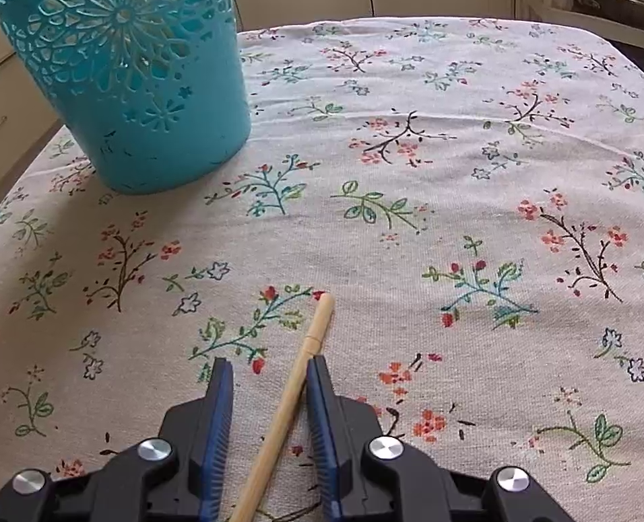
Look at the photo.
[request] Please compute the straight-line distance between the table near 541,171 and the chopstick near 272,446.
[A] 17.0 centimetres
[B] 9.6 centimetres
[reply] A
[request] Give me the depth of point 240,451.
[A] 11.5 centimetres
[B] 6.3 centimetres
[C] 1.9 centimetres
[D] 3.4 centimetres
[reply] A
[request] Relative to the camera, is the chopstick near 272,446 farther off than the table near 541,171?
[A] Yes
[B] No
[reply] B
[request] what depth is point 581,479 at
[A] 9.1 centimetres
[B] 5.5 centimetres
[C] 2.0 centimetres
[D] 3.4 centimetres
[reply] A
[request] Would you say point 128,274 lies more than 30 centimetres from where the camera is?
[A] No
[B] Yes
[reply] A
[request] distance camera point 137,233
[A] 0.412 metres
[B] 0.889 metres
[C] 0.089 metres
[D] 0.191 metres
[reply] D
